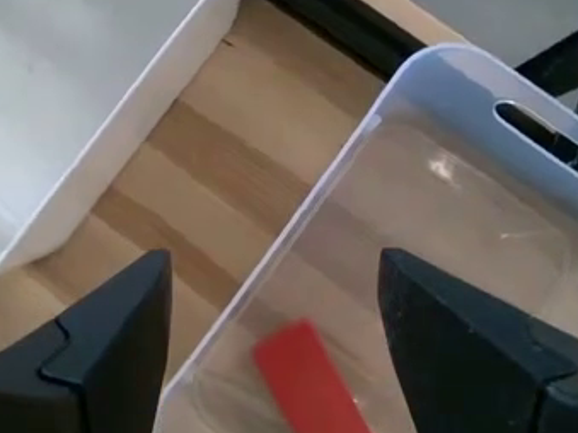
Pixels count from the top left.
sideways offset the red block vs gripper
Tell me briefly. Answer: 2.7 cm to the right, more or less.
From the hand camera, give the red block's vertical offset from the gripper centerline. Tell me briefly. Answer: Looks like 12.6 cm down.
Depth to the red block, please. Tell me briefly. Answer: Somewhere near 25.2 cm.
